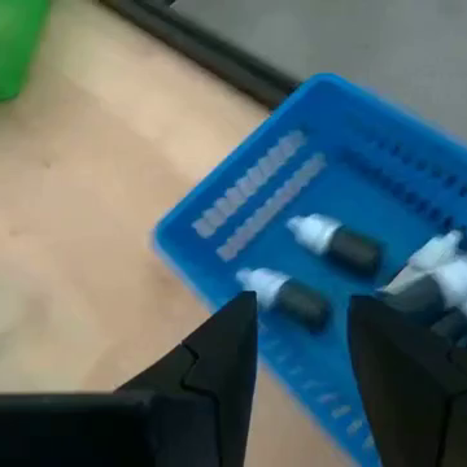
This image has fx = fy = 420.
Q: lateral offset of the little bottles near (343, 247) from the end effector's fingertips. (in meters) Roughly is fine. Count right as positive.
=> +0.03
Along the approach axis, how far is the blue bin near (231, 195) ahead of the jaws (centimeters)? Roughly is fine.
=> 9
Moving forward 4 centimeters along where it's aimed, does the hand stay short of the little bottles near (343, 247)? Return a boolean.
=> true
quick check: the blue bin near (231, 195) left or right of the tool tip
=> left
